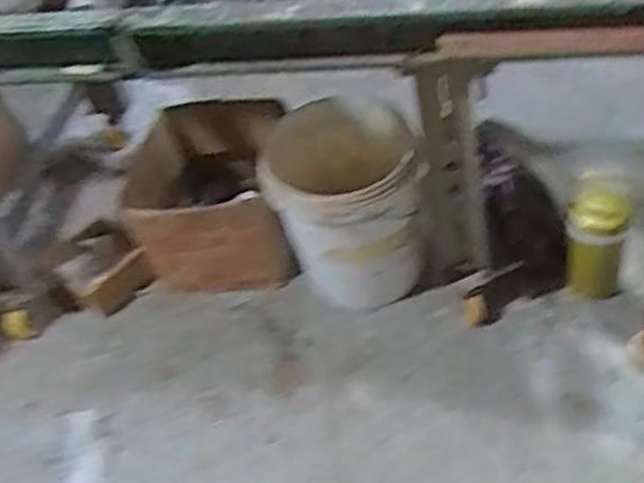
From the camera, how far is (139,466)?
5.071 ft

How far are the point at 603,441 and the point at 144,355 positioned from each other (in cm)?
96.6

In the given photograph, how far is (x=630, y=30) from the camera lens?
1.098m

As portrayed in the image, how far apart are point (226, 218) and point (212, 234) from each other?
54 millimetres

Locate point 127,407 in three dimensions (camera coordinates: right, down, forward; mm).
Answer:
(-385, 338, 1632)

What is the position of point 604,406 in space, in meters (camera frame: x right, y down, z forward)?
(0.559, 0.329, 1.451)

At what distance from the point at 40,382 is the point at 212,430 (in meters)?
0.376

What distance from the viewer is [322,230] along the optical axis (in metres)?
1.515

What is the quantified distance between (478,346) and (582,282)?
274 millimetres

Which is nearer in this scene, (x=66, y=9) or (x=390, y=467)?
(x=66, y=9)

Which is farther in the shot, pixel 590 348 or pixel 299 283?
pixel 299 283

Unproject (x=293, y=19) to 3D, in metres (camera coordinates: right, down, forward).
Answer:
(-0.038, -0.324, 1.173)

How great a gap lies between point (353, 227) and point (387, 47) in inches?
15.05

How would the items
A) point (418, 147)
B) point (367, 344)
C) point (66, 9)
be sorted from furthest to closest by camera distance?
point (367, 344) → point (418, 147) → point (66, 9)

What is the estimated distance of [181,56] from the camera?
1.236 m

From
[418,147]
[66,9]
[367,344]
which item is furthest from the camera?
[367,344]

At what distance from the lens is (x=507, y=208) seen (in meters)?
1.516

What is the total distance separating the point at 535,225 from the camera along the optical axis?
1576 millimetres

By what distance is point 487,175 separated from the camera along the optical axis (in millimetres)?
1451

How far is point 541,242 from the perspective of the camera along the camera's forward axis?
1606mm

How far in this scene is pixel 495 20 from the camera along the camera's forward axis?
45.00 inches

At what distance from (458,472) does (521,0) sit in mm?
849

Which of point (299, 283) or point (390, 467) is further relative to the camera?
point (299, 283)
